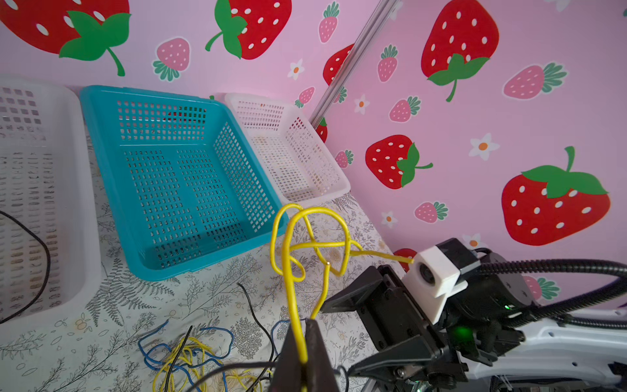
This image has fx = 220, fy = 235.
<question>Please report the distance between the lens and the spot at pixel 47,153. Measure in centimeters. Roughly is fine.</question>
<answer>The camera sees the spot at pixel 47,153 at a depth of 38 centimeters.</answer>
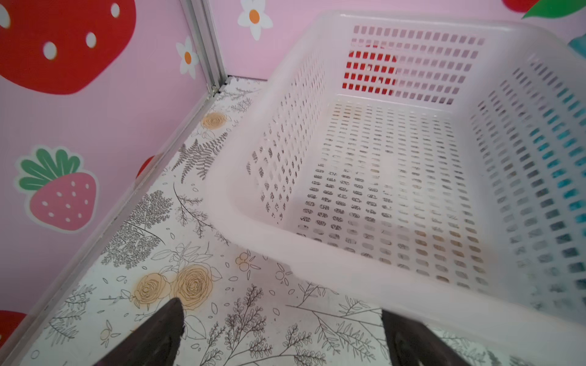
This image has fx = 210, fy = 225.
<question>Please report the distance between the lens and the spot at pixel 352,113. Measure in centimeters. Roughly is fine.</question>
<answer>The camera sees the spot at pixel 352,113 at a depth of 32 centimeters.</answer>
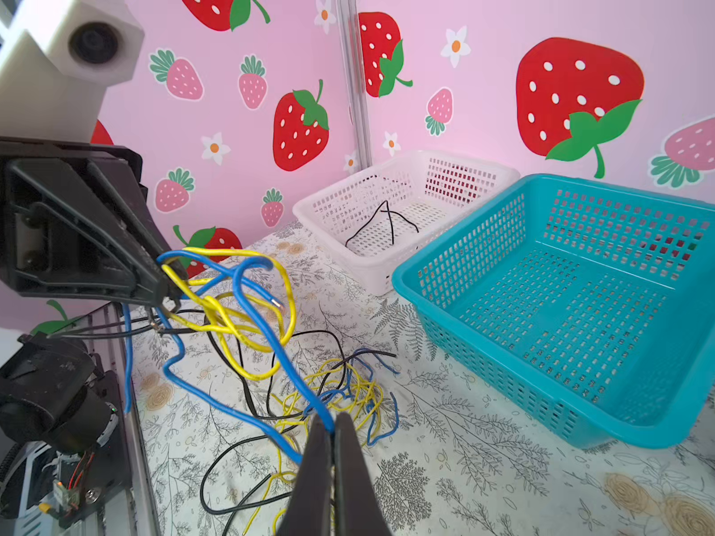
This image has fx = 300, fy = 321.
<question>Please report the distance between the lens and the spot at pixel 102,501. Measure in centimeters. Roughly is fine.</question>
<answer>The camera sees the spot at pixel 102,501 at a depth of 32 centimeters.</answer>
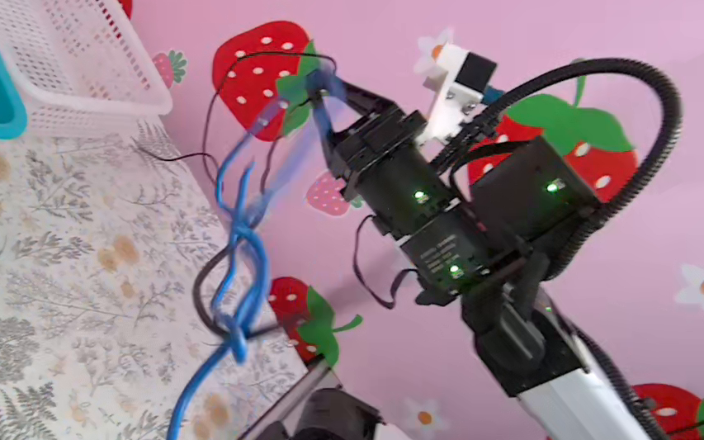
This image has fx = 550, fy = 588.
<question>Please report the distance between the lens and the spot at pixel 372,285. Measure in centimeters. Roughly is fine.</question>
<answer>The camera sees the spot at pixel 372,285 at a depth of 87 centimeters.</answer>
